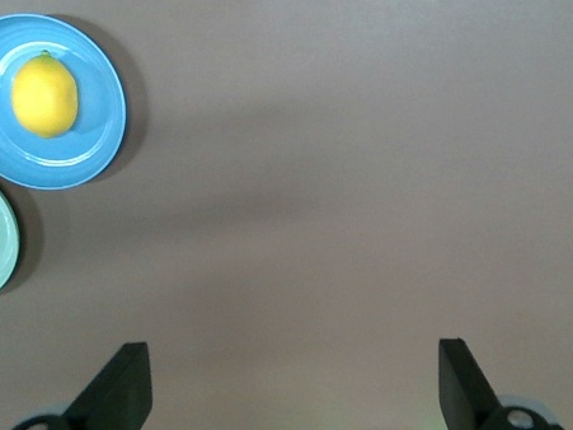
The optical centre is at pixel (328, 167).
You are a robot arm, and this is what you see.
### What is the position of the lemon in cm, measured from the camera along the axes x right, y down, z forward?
(-29.5, -7.3, 50.8)

